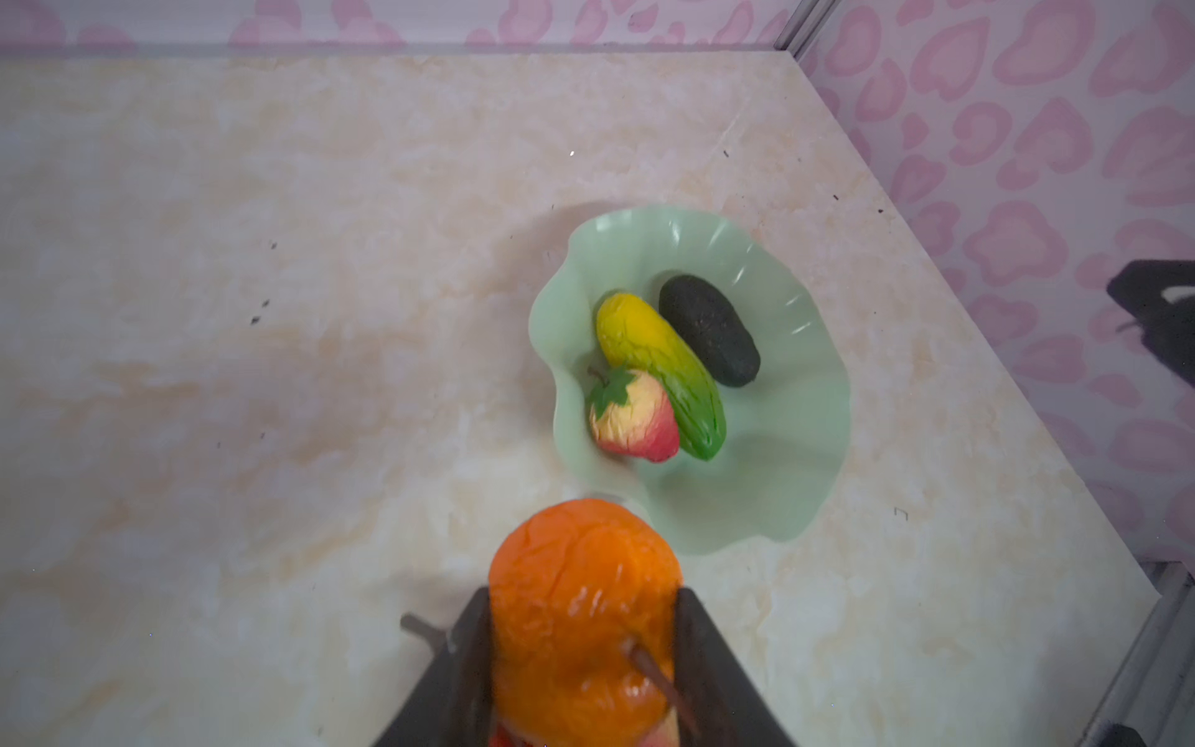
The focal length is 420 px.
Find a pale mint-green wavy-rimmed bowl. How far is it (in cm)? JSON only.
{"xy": [736, 496], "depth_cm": 27.4}
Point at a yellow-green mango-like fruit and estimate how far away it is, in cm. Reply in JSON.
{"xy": [641, 343], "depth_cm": 27.8}
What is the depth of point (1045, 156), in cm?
44.3
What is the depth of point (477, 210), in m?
0.333
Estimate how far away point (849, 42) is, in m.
0.561
